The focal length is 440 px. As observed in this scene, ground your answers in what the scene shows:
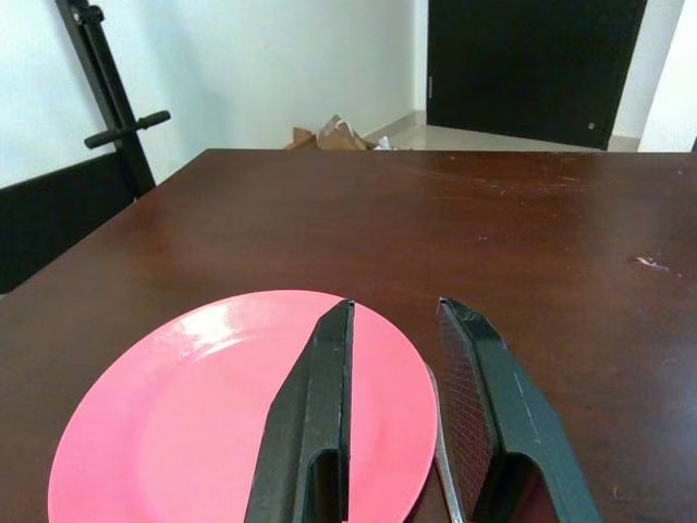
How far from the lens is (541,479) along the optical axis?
60mm

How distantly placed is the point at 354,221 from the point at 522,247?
0.552 feet

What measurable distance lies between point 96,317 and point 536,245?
0.376 meters

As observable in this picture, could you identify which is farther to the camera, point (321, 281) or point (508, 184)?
point (508, 184)

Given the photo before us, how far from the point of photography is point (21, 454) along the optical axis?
0.247m

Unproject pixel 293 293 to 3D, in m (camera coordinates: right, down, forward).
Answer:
(-0.042, 0.028, 0.330)

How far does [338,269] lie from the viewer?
15.12 inches

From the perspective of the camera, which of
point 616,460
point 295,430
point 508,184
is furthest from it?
point 508,184

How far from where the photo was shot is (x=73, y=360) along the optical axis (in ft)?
1.029

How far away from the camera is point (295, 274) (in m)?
0.382

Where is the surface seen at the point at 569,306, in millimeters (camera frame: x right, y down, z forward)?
(155, 35, 312)

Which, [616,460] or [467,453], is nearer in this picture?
[467,453]

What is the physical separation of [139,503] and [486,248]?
310 millimetres

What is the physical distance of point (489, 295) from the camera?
330 millimetres

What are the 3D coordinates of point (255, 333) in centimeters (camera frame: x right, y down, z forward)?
(-6.5, 5.4, 30.6)

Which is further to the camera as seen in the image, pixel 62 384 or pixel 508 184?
pixel 508 184

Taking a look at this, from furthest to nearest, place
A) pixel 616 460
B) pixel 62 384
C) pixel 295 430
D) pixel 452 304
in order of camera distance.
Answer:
pixel 62 384
pixel 616 460
pixel 452 304
pixel 295 430

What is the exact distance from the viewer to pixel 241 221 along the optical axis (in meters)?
0.491

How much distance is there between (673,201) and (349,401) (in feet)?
1.636

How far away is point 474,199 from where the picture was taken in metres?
0.481

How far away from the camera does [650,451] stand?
215 mm

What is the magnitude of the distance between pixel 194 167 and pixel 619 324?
1.952 feet
